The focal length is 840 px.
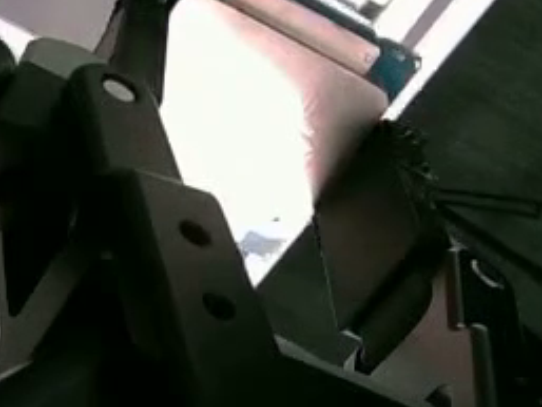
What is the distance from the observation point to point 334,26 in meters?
0.141

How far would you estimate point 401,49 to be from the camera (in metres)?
0.145

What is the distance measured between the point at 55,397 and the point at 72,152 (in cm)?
3.7

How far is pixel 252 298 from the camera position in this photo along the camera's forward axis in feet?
0.270

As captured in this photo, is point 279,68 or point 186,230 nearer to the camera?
point 186,230

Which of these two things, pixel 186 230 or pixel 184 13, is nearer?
pixel 186 230

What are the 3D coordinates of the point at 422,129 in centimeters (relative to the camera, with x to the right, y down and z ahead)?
(24.2, -12.0, 137.1)

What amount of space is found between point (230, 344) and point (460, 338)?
0.039 m

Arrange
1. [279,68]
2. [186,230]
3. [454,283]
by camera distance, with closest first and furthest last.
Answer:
[186,230]
[454,283]
[279,68]

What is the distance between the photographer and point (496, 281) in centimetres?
12.0

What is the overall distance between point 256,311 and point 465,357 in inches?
1.23

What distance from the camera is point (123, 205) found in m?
0.086

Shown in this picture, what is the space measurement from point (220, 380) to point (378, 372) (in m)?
0.056

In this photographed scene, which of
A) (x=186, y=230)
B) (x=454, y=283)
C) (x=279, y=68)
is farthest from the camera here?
(x=279, y=68)

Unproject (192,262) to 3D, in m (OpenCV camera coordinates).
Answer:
(-0.008, 0.006, 0.082)

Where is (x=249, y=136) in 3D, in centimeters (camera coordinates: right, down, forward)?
(-0.4, -1.2, 15.0)

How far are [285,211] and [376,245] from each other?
27 mm

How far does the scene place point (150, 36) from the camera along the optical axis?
0.127 m

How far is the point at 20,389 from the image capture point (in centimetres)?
7.1

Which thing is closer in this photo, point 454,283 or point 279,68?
point 454,283

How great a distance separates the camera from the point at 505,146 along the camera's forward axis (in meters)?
1.397

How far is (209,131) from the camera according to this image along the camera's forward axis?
0.487 ft

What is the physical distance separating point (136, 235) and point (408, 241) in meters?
0.060
